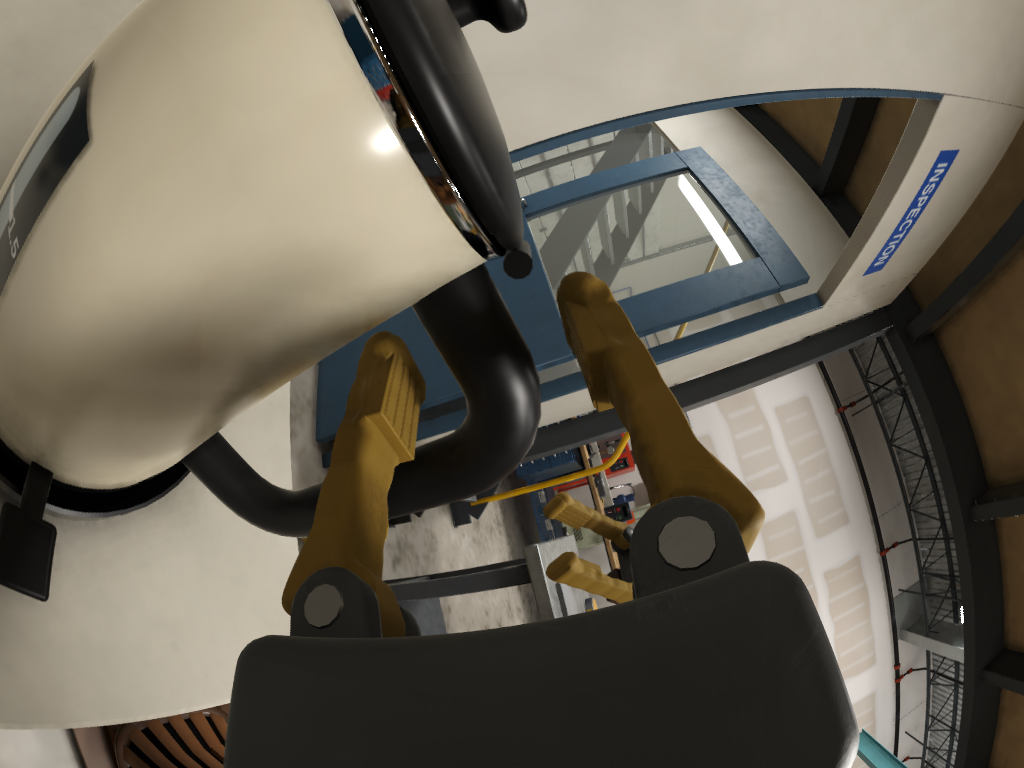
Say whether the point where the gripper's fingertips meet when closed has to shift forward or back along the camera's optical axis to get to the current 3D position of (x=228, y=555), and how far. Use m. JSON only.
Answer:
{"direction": "forward", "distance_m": 0.044}

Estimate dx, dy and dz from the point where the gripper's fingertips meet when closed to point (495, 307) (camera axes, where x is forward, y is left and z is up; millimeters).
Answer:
(-28, -4, 6)

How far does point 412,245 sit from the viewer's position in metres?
0.069

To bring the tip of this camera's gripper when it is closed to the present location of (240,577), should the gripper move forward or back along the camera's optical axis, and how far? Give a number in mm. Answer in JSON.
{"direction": "forward", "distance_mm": 46}

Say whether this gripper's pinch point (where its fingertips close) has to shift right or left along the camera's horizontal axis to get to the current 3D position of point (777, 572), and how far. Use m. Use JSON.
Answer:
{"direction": "right", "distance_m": 0.040}

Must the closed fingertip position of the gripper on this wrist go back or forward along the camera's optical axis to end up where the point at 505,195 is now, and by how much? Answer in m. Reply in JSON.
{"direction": "back", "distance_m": 0.065}

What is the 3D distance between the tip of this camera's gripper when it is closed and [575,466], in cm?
394.0

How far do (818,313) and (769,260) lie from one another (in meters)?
0.284

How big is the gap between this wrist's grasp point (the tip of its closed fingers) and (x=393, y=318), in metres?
1.599

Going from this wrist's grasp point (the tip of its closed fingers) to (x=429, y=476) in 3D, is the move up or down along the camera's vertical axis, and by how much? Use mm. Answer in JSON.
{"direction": "down", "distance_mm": 46}

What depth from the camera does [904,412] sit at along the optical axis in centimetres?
484.6

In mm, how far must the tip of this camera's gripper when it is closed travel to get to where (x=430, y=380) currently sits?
1332

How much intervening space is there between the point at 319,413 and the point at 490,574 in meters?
1.050

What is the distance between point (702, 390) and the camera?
4.856ft

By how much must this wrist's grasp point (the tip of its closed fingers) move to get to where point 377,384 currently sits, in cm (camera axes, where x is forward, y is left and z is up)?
(-2.2, 3.1, -1.5)

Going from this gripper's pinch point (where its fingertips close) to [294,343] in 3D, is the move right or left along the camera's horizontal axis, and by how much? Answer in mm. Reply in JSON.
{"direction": "left", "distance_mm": 41}

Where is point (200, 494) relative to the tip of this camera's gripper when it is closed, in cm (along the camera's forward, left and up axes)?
(4.1, 17.3, -8.0)

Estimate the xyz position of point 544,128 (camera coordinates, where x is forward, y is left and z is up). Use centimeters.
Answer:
(42.8, -4.1, 32.1)

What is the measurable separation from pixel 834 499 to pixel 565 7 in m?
8.323

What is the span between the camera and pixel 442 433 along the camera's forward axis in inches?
55.76
